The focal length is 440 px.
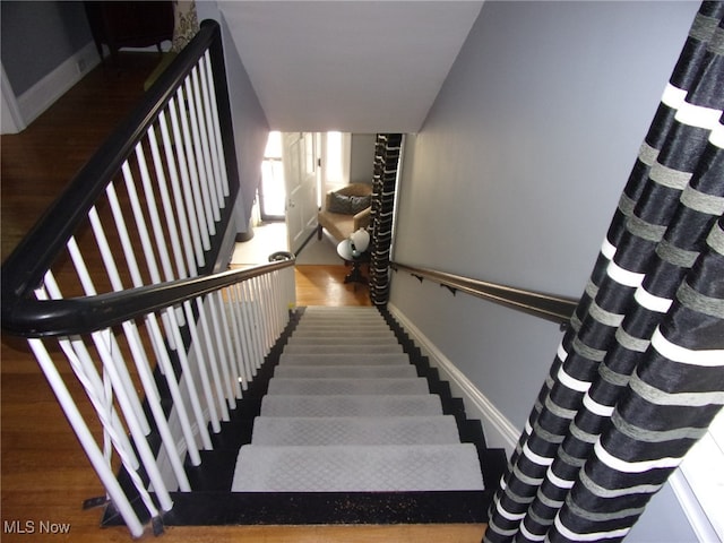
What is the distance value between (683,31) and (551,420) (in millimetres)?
840

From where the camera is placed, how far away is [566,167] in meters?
1.35

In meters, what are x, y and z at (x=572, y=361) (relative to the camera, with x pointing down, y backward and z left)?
(0.16, -0.78, -0.37)

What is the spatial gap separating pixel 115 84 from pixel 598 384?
3515mm

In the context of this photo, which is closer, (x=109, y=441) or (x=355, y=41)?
(x=109, y=441)

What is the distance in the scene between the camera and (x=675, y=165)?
573mm

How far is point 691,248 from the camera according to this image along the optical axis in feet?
1.85

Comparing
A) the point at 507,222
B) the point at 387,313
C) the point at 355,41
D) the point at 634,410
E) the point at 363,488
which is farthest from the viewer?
the point at 387,313

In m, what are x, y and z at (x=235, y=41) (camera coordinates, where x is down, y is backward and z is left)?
(-1.21, -2.32, 0.66)

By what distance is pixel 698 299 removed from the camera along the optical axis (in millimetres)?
547

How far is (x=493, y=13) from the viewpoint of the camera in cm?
204

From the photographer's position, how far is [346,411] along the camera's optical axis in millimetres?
1960

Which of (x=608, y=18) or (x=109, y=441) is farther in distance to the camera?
(x=608, y=18)

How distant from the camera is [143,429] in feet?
3.57

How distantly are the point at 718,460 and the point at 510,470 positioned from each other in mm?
402

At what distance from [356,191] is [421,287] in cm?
360

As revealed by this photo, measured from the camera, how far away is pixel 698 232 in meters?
0.55

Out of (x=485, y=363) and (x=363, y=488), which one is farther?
(x=485, y=363)

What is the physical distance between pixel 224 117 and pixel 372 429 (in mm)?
1530

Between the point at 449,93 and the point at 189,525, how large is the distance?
262 cm

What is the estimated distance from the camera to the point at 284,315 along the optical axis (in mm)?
3725

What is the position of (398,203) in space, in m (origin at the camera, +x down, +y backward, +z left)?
(-0.74, -4.77, -0.40)

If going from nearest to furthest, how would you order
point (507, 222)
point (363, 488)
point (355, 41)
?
point (363, 488) → point (507, 222) → point (355, 41)
